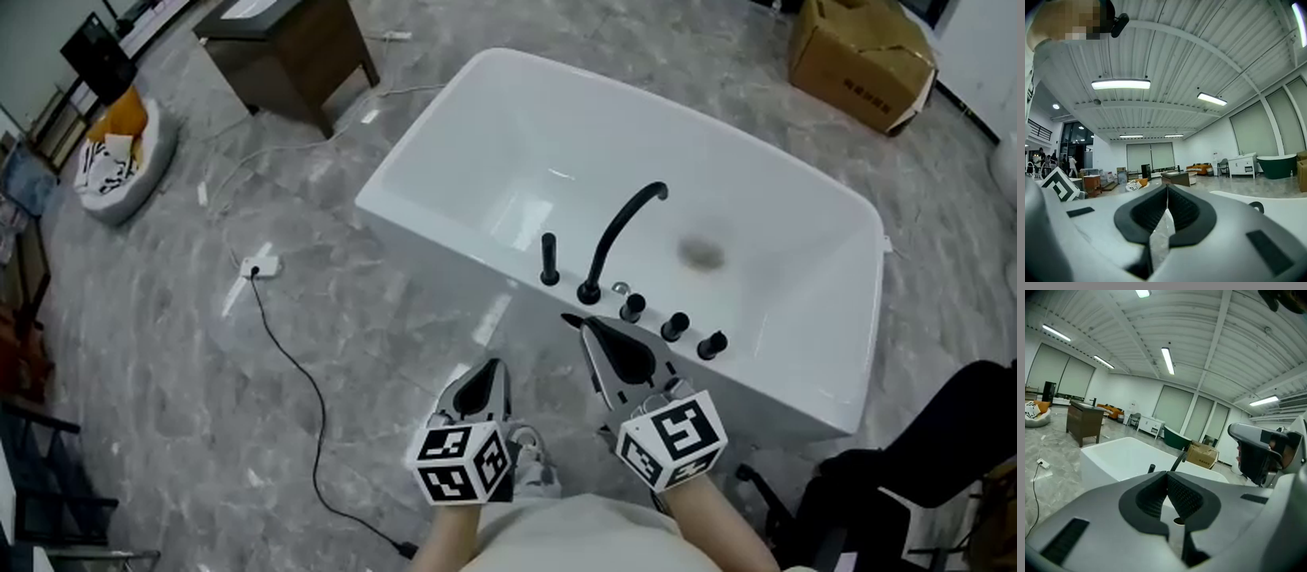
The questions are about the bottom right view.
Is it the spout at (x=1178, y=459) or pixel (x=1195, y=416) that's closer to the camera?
spout at (x=1178, y=459)
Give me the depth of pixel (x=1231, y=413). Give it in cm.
328
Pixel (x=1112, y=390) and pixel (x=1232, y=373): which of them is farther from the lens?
pixel (x=1112, y=390)
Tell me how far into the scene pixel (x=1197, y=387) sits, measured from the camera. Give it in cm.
318
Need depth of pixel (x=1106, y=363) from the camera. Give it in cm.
262
